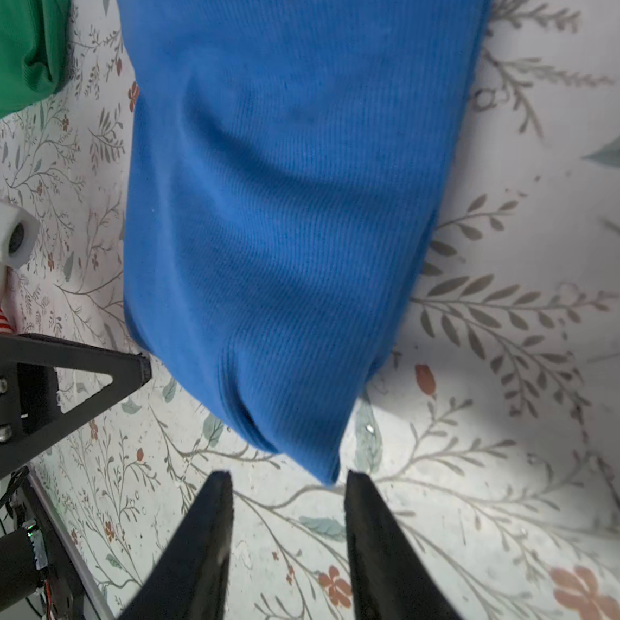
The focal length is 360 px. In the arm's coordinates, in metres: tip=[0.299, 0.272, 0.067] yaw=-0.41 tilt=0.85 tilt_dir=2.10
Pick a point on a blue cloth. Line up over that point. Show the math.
Blue cloth: pixel (305, 74)
Going straight down, the gripper lands at: (331, 464)
Gap right in the picture ~ -0.010 m
Gap up in the picture ~ 0.113 m
Picture right, in the arm's axes = (cos(yaw), sin(yaw)) = (cos(-0.41), sin(-0.41)) = (0.917, -0.399)
Picture up, in the arm's axes = (-sin(yaw), cos(yaw)) = (0.399, 0.917)
Move = gap right * picture right + gap up * picture up = -0.010 * (0.917, -0.399) + 0.113 * (0.399, 0.917) = (0.036, 0.108) m
New position = tip + move = (0.299, 0.272) + (0.036, 0.108) = (0.335, 0.380) m
Length of the move = sqrt(0.036**2 + 0.108**2) = 0.114 m
Lined up before the move (within 0.02 m)? 0.114 >= 0.02, so no
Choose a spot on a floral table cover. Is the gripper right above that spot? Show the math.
Floral table cover: pixel (580, 431)
Going straight down, the gripper lands at: (331, 464)
Gap right in the picture ~ 0.057 m
Gap up in the picture ~ 0.015 m
Picture right, in the arm's axes = (cos(yaw), sin(yaw)) = (cos(-0.41), sin(-0.41)) = (0.917, -0.399)
Picture up, in the arm's axes = (-sin(yaw), cos(yaw)) = (0.399, 0.917)
Move = gap right * picture right + gap up * picture up = 0.057 * (0.917, -0.399) + 0.015 * (0.399, 0.917) = (0.058, -0.009) m
New position = tip + move = (0.299, 0.272) + (0.058, -0.009) = (0.357, 0.263) m
Length of the move = sqrt(0.058**2 + (-0.009)**2) = 0.059 m
Lined up (within 0.02 m)? 0.059 >= 0.02, so no
